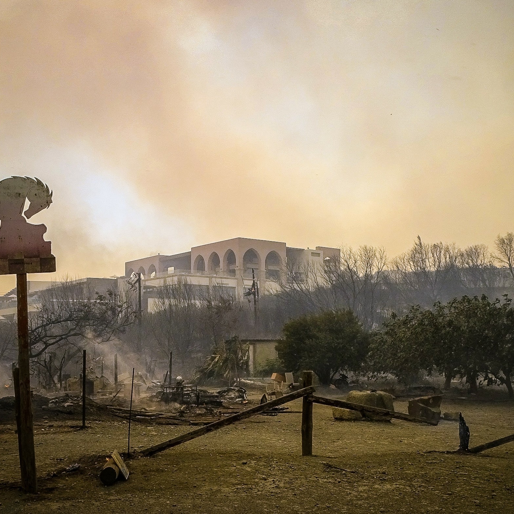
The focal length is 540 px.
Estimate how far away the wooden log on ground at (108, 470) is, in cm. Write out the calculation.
Endpoints: (116, 464), (102, 483)
Physical span ~ 30.3 cm
Span in the image = sqrt((116 - 102)**2 + (483 - 464)**2) = 24 px
Depth = focal length * physical span / span in the image = 540 * 30.3 / 24 = 681.8 cm
